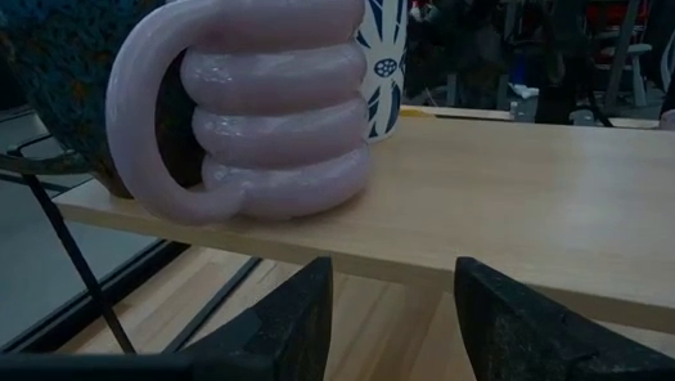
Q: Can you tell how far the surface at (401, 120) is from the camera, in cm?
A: 33.9 centimeters.
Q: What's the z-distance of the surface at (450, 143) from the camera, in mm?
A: 282 millimeters.
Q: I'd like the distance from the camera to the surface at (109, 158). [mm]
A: 217 millimeters.
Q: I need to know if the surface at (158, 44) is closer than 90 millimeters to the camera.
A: No.
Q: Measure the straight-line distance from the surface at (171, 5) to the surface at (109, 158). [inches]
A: 4.1 inches.
